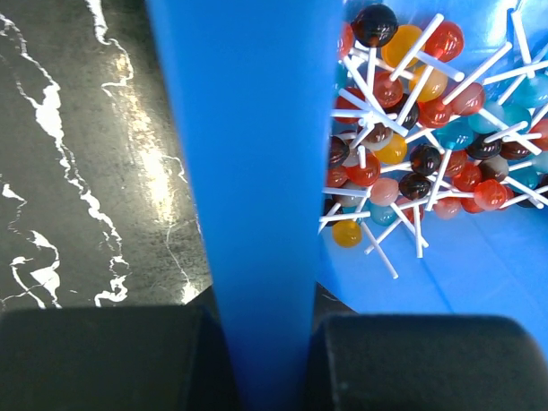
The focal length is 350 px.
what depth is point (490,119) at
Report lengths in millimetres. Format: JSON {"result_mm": 160}
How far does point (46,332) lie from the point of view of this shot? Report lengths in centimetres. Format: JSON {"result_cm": 3.1}
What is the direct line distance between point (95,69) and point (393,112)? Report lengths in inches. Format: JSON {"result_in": 5.8}
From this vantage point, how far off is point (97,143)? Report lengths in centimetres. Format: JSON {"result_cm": 19.3}
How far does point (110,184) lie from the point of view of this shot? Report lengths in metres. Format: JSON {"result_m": 0.206}
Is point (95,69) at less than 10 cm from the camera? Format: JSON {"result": false}
